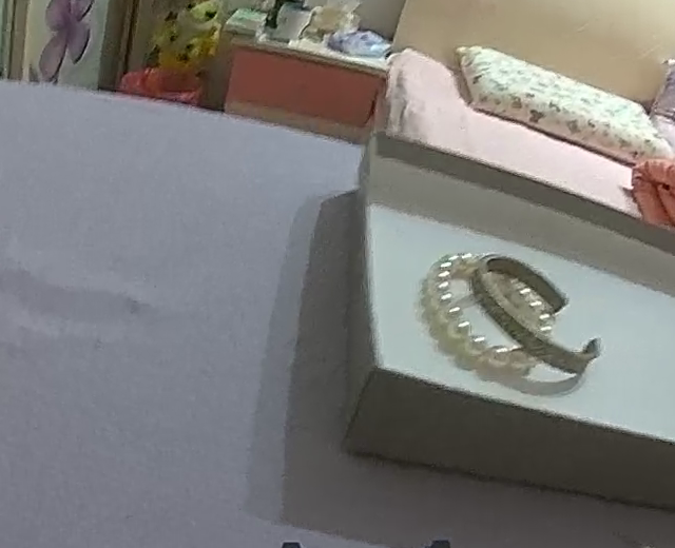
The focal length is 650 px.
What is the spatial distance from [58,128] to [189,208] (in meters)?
0.124

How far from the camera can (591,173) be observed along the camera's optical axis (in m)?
1.595

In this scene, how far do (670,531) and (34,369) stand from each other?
0.234 meters

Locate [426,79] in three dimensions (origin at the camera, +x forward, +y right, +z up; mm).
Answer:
(1887, 259, 595)

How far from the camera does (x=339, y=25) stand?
1.993 meters

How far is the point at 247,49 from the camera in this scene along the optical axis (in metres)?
1.854

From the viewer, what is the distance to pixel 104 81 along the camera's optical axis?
202.2 cm

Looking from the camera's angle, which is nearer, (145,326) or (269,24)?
(145,326)

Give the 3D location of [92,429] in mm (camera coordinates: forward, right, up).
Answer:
(184, -76, -45)

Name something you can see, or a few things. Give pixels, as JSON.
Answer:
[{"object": "grey metal cuff", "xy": [534, 319]}, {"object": "white pearl bracelet", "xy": [460, 330]}]

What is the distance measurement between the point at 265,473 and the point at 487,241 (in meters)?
0.216

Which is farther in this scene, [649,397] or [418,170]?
[418,170]

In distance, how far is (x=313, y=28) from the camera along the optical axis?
77.68 inches

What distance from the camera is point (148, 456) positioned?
180 mm

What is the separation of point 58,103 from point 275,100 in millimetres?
1592

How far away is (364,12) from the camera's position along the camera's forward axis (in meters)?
2.103

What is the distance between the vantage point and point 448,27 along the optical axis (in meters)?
2.055

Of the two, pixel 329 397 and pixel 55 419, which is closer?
pixel 55 419
